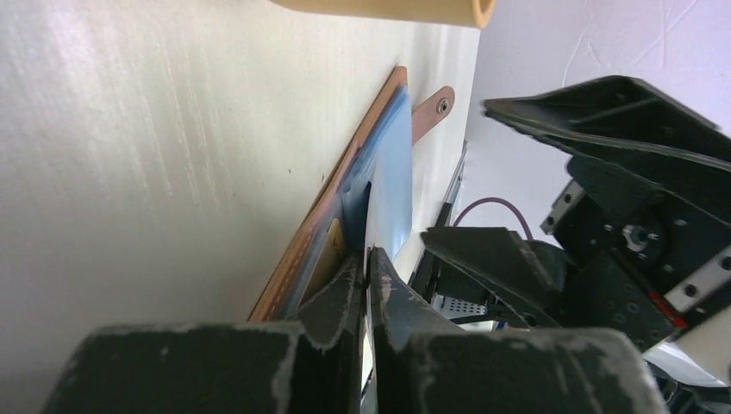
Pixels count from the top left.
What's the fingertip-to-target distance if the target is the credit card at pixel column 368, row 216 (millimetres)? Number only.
16
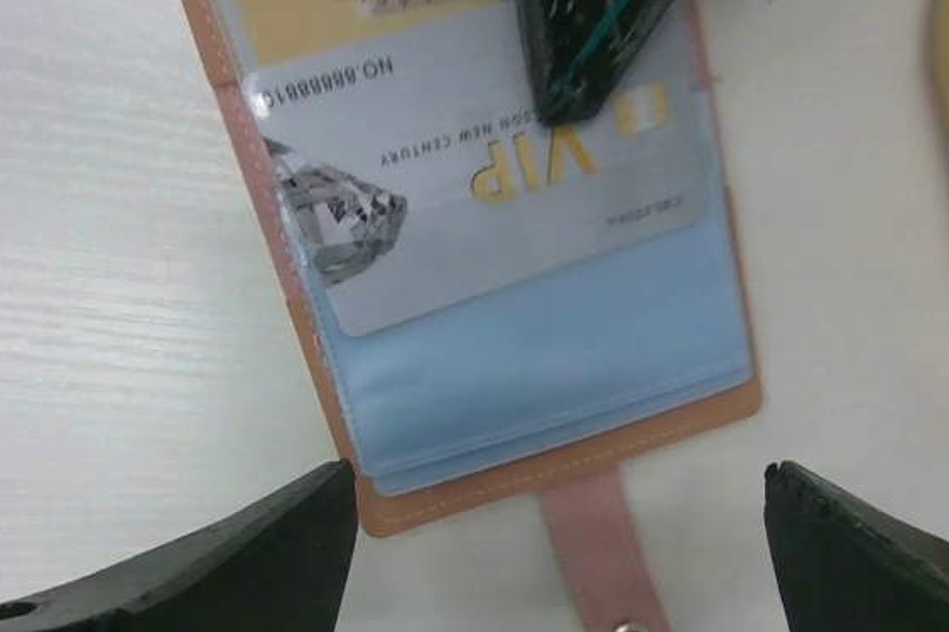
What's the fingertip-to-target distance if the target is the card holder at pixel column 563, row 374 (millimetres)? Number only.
27
